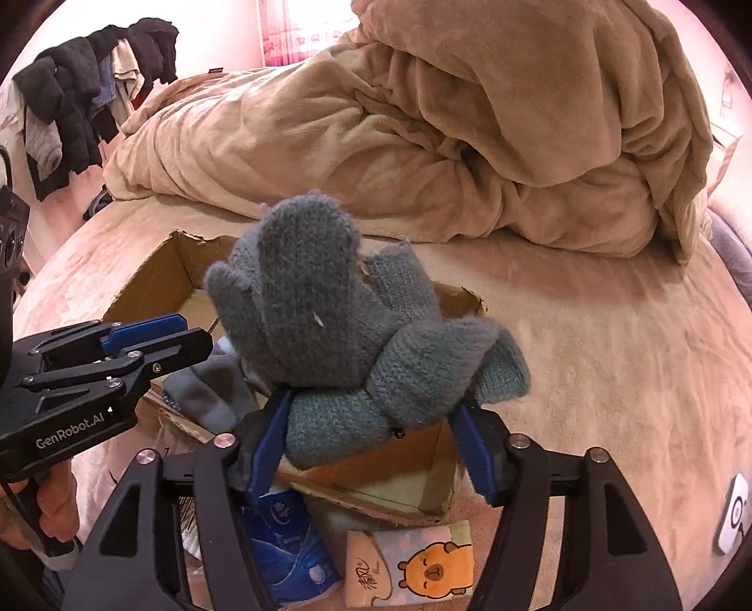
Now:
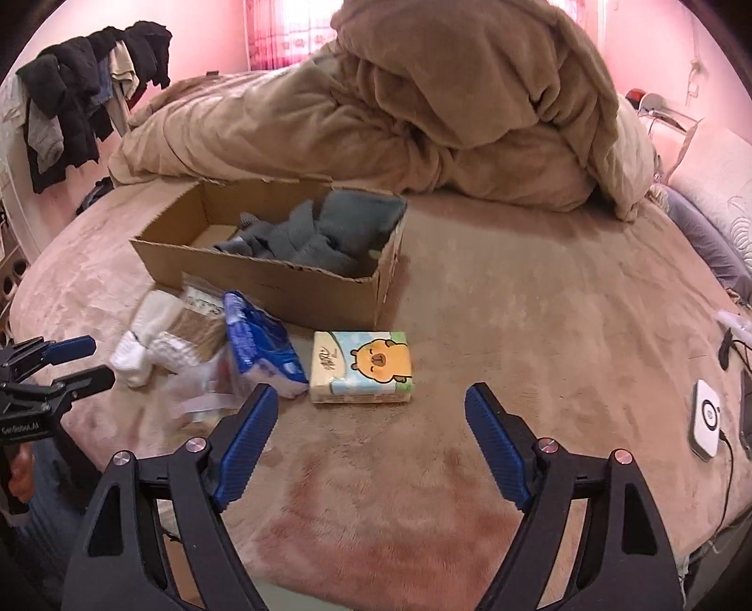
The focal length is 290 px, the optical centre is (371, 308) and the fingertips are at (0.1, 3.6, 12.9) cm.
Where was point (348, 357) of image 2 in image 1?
[394, 572]
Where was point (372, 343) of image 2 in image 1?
[427, 550]
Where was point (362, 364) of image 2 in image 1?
[413, 580]
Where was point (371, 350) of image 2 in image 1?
[425, 560]
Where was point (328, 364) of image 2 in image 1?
[368, 581]
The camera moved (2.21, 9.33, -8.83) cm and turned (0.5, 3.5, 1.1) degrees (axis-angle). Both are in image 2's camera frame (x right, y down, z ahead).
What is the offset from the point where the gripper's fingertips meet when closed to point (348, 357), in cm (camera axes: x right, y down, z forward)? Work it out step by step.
In image 1: (394, 572)
Lens distortion: too large to triangulate
Depth by eye ≈ 18.1 cm
Right of the camera = (x - centre x) × depth / focal length = (348 - 371) × 18.1 / 290 = -1.4 cm
Down from the camera = (y - centre y) × depth / focal length = (357 - 308) × 18.1 / 290 = 3.1 cm
Offset = (right, down, depth) - fingertips = (-1.4, 3.1, 18.1) - (0.1, 3.6, 12.9) = (-1.5, -0.5, 5.2) cm
Is that point where the fingertips would close? no
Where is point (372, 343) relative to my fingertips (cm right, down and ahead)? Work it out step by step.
In image 1: (427, 550)
Lens distortion: too large to triangulate
Depth by eye ≈ 19.0 cm
Right of the camera = (x - centre x) × depth / focal length = (372 - 371) × 19.0 / 290 = 0.1 cm
Down from the camera = (y - centre y) × depth / focal length = (343 - 308) × 19.0 / 290 = 2.3 cm
Offset = (right, down, depth) - fingertips = (0.1, 2.3, 19.0) - (0.1, 3.6, 12.9) = (0.0, -1.3, 6.1) cm
Is that point where the fingertips would close? no
